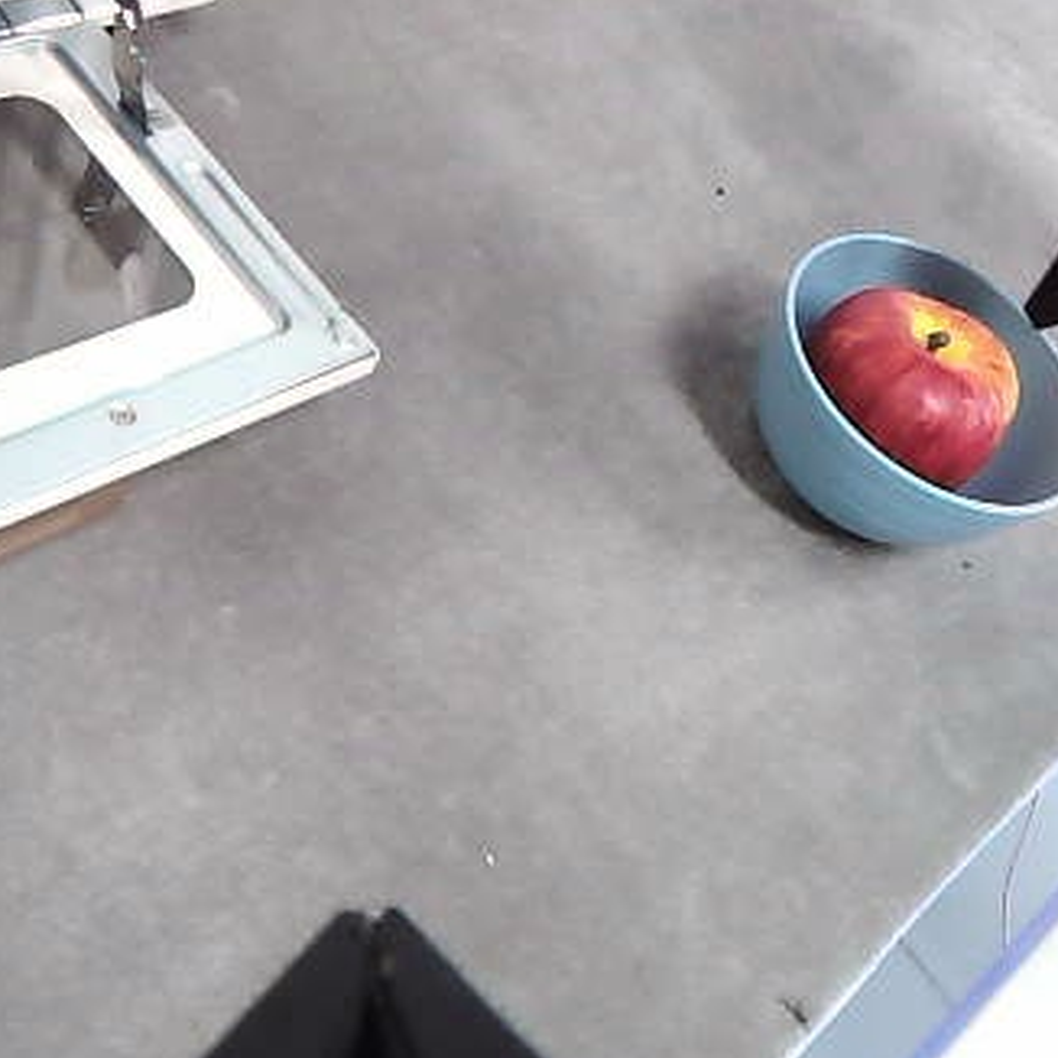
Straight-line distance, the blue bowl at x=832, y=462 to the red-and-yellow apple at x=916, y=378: 4.1 cm.
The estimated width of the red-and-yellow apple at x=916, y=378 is 7.4 cm.
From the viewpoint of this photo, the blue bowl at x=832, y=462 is 49.3 cm away.
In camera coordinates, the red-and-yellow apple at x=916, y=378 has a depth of 49.6 cm.
